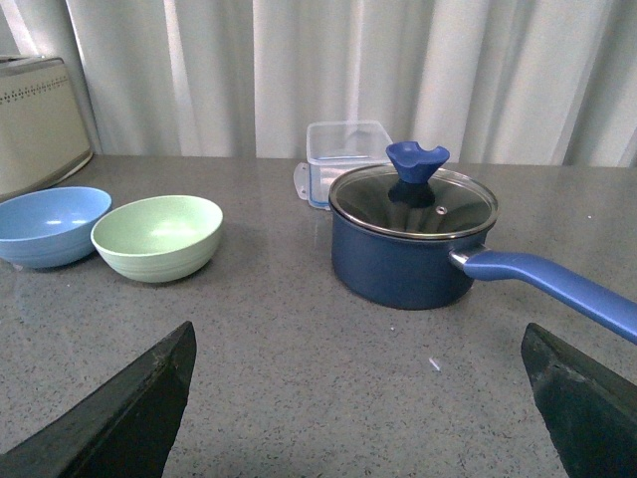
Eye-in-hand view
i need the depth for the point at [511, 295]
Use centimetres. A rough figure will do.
42 centimetres
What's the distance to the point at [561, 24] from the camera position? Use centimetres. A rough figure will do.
64 centimetres
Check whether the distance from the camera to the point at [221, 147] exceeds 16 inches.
Yes
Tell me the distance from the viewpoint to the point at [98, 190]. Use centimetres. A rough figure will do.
50 centimetres
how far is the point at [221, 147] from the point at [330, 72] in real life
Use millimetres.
256 millimetres
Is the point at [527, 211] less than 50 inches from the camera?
Yes
